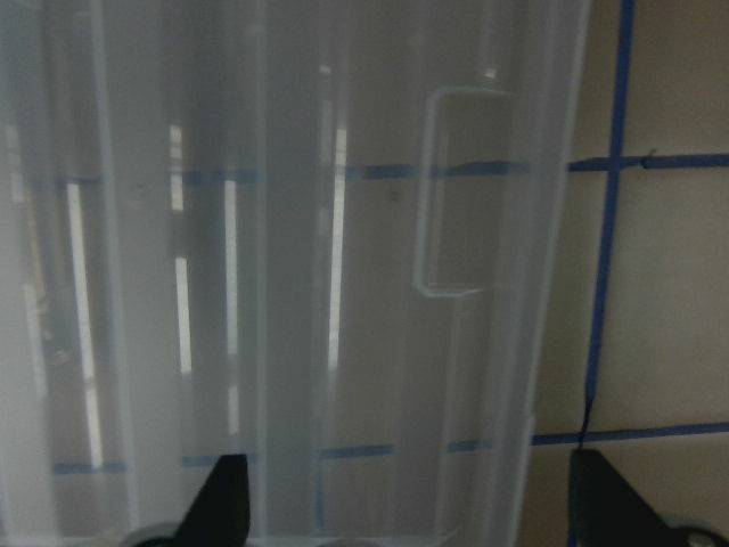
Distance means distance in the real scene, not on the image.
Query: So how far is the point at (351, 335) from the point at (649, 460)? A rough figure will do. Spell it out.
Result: Thirty centimetres.
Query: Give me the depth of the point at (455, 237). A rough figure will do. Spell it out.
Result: Forty-one centimetres.
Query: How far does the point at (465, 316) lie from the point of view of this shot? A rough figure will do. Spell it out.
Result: Forty-three centimetres.
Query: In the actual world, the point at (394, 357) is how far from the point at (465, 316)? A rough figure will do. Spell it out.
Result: Seven centimetres.
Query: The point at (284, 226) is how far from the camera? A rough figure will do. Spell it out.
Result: Forty centimetres.
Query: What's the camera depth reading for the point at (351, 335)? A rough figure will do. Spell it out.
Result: Forty-three centimetres.
